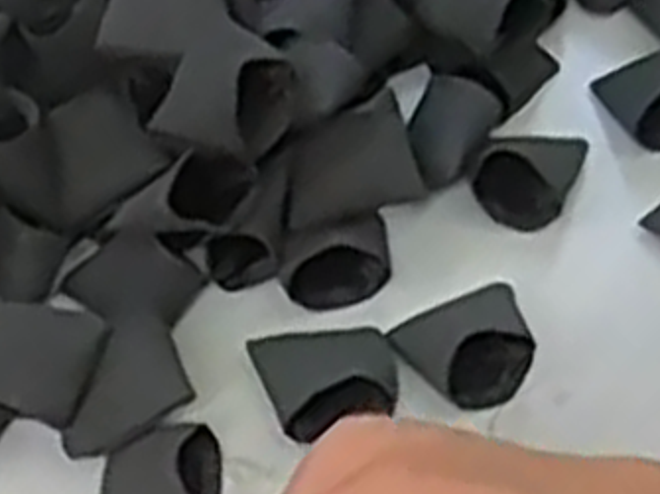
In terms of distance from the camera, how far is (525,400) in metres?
0.461

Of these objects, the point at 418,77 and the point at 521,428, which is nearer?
the point at 521,428

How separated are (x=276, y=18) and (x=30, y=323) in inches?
5.06

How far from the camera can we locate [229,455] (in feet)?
1.513

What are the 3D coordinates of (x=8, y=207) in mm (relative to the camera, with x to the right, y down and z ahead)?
(-102, -13, 481)

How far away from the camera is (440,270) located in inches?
19.62

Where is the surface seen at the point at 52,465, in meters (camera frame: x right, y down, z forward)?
(-0.084, 0.066, 0.459)

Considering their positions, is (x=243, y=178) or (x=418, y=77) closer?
(x=243, y=178)

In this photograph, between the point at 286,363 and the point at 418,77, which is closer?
the point at 286,363

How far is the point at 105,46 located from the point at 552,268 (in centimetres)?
16.2

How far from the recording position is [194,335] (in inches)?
19.27

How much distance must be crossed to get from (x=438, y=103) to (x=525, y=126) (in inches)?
1.83

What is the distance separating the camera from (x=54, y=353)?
44.9 centimetres

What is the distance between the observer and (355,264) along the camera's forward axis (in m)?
0.479

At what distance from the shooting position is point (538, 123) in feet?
1.743

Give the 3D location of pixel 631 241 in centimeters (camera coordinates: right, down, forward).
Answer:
(10.2, -0.2, 49.7)

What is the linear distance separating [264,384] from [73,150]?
10.0cm

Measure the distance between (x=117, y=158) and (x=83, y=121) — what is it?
0.055ft

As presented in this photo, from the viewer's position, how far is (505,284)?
1.588 feet

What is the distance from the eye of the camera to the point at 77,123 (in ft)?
1.607

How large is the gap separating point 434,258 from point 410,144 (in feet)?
0.133
